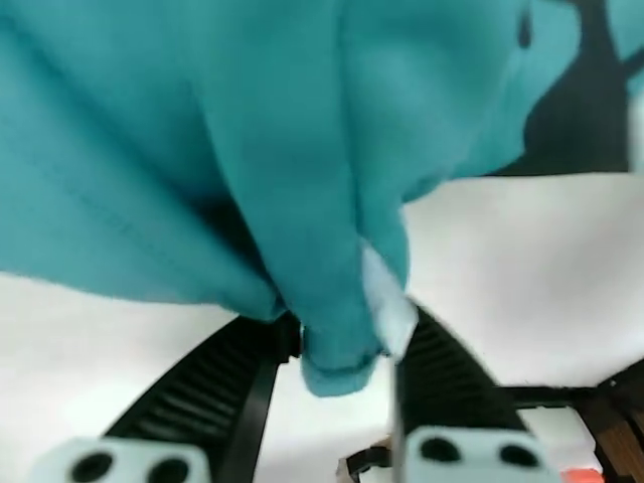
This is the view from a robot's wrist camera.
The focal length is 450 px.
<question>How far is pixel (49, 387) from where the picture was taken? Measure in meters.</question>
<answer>0.142 m</answer>
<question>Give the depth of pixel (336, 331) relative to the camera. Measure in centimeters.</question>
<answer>11.3 cm</answer>
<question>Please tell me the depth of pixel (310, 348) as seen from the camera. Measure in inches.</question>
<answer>4.6 in</answer>
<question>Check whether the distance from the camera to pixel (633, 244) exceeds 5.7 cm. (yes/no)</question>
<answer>yes</answer>
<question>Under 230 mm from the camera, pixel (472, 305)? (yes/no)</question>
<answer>yes</answer>
